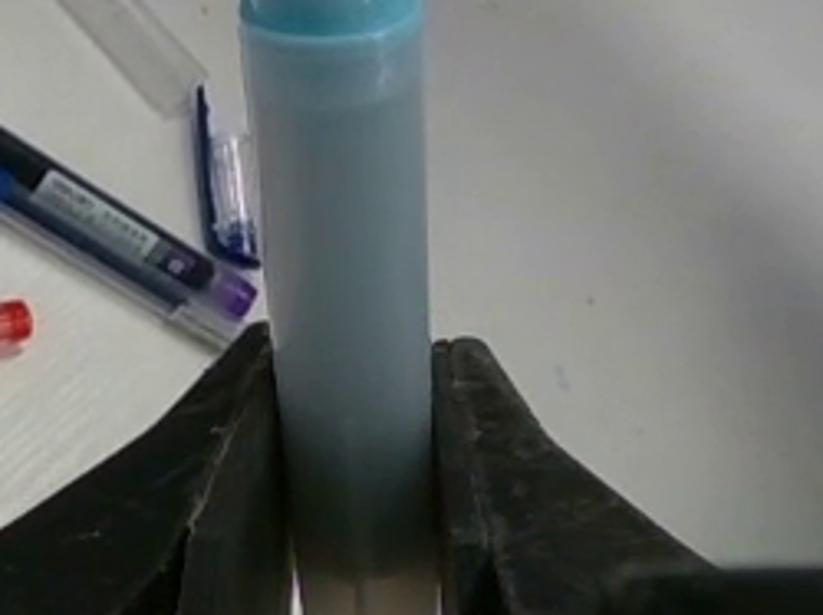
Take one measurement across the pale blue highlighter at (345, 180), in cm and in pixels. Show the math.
True size ≈ 1.3 cm
Opposite edges: (262, 183), (423, 178)
Size in pixels = √((423 - 262)² + (183 - 178)²) = 161 px
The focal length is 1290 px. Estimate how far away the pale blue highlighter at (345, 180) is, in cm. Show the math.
Distance from the camera = focal length × true size / size in pixels = 1290 × 1.3 / 161 = 10.4 cm
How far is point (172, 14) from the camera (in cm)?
34.2
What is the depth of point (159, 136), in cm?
32.4
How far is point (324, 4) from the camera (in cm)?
9.5
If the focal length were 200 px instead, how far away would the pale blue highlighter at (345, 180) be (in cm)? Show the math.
Distance from the camera = focal length × true size / size in pixels = 200 × 1.3 / 161 = 1.6 cm
